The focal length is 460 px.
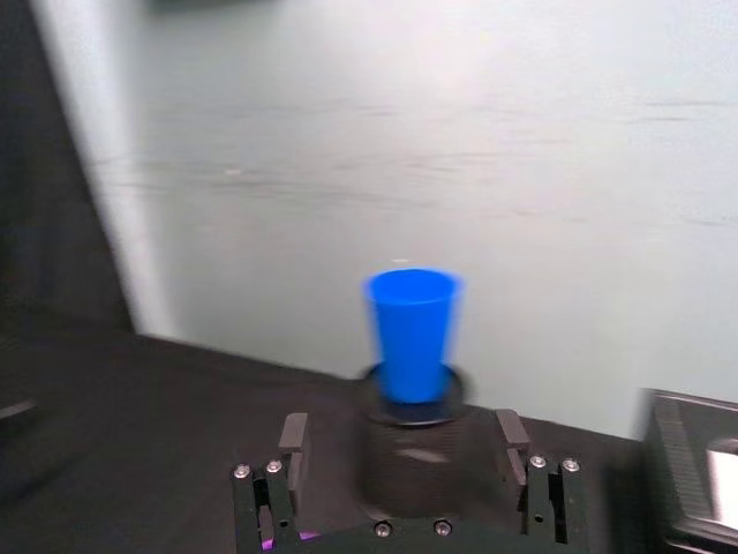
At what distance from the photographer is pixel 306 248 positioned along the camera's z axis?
2.714 feet

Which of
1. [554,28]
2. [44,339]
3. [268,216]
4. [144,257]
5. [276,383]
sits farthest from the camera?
[144,257]

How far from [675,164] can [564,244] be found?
0.166 meters

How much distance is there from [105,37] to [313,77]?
42.7cm

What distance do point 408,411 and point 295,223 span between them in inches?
22.18

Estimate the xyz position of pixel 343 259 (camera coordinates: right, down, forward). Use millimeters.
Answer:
(-44, -33, 805)

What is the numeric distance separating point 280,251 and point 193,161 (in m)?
0.238

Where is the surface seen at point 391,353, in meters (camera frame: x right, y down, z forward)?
(0.016, 0.051, 0.303)

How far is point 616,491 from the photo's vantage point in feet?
1.169

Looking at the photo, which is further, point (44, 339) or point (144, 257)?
point (144, 257)

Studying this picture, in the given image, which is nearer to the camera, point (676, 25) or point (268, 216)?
point (676, 25)

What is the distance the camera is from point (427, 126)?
671mm

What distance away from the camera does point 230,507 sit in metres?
0.356

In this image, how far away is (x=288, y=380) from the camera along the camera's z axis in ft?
1.676

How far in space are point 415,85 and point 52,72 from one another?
61.7cm

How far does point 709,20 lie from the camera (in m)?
0.514

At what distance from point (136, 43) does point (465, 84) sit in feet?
1.956

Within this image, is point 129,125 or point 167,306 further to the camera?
point 167,306

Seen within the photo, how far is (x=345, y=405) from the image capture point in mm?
466

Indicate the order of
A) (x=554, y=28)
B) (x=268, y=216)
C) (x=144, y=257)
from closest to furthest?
1. (x=554, y=28)
2. (x=268, y=216)
3. (x=144, y=257)

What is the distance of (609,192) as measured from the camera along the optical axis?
612 mm

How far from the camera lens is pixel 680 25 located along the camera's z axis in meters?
0.525

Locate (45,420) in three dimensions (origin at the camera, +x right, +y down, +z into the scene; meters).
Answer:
(-0.329, 0.146, 0.459)
